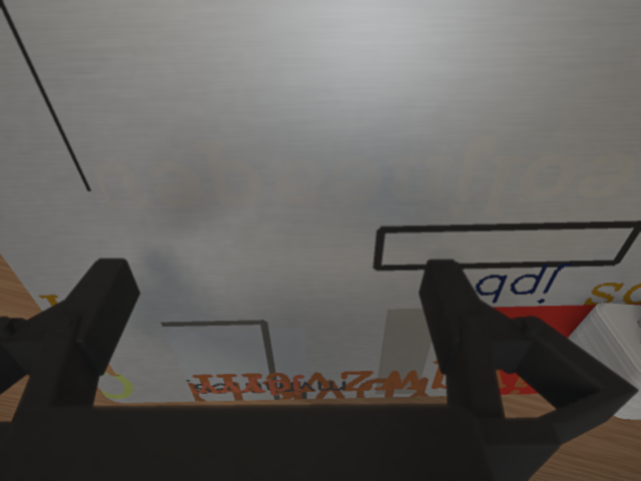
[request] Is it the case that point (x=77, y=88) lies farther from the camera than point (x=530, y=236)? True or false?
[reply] False
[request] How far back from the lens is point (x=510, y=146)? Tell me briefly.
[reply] Measured from the camera, point (x=510, y=146) is 11.6 cm away.
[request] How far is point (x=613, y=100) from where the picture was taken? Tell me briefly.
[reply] Along the camera's viewing axis, point (x=613, y=100) is 10.8 cm out.
